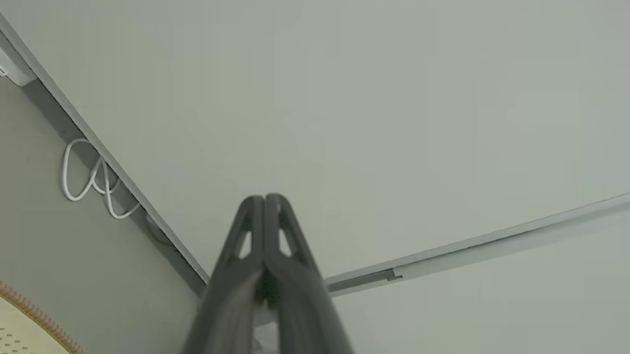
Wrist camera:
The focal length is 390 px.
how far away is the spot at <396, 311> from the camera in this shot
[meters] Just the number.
1.021
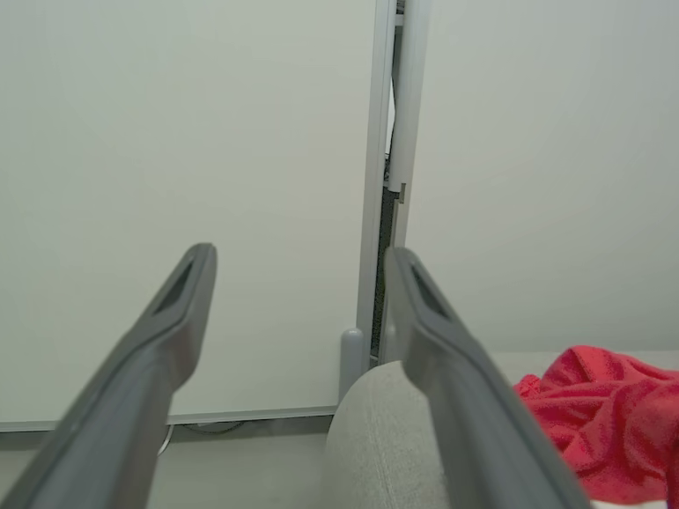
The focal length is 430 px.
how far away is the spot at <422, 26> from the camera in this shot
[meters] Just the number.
0.631
